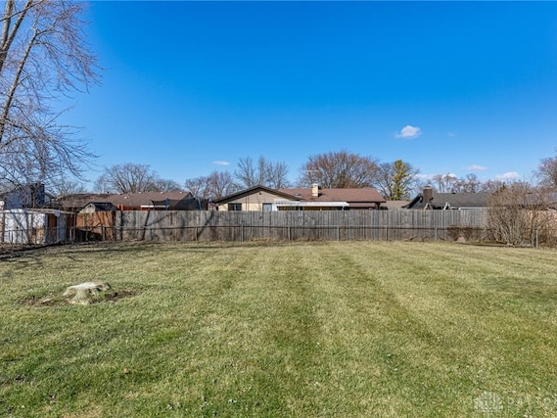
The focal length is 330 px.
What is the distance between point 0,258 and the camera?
981 cm

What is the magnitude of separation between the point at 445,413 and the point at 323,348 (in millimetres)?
1337

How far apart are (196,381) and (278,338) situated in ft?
3.95

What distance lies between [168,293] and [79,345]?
87.5 inches

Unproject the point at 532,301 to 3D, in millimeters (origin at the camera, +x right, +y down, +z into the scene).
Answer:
(4007, 1457, 5402)

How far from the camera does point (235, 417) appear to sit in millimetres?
2359

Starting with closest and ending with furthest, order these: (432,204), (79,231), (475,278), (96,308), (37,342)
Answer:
(37,342) → (96,308) → (475,278) → (79,231) → (432,204)

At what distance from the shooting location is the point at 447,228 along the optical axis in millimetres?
17126

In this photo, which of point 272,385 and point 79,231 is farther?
point 79,231

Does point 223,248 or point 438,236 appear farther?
point 438,236

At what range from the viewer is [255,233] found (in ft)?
58.3

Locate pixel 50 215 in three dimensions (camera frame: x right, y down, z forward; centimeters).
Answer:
(-1047, 32, 1503)

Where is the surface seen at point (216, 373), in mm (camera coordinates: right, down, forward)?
(-556, 1478, 2985)

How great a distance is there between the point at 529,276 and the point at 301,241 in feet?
35.4

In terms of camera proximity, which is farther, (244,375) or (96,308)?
(96,308)

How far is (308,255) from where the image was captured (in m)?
11.3

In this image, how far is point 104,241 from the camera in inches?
641

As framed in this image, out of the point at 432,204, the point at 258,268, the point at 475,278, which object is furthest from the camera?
the point at 432,204

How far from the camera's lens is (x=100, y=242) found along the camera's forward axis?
51.6 ft

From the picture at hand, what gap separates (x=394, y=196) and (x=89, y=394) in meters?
50.4

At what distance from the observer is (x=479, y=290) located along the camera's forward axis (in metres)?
6.13

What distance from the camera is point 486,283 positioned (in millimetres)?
6678

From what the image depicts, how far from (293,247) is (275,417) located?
11.8 m
